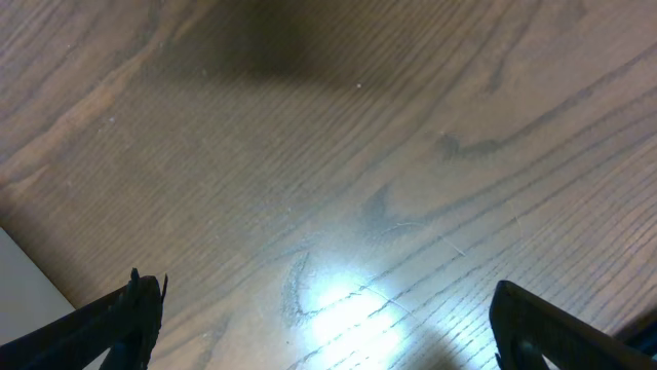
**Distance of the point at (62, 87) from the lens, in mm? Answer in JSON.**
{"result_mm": 249}

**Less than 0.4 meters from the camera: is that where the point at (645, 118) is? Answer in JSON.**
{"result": true}

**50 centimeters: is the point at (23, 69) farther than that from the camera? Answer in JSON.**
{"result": false}

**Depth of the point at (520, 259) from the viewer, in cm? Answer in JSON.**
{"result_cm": 24.7}

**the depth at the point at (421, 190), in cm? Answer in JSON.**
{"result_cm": 24.5}

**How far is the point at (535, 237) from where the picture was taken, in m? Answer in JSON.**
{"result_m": 0.245}

